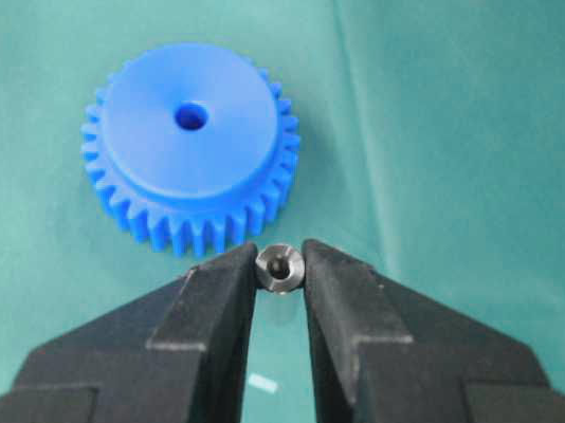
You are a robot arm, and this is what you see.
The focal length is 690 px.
Need depth of the shaft at (x=280, y=269) from the camera.
Answer:
16.0 cm
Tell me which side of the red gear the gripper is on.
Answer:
The gear is actually blue, and the gripper is below and to the right of it in the photo.
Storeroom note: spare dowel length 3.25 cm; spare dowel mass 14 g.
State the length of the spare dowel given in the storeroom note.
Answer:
The spare dowel is 3.25 cm long.
From the shaft at (x=280, y=269), how far is pixel (x=360, y=277)?
Answer:
4.4 cm
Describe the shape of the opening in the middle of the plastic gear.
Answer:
Small and round.
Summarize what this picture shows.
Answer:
A dark two-fingered gripper holds a small silvery cylindrical part with a dark center above a green surface, next to a toothed plastic wheel.
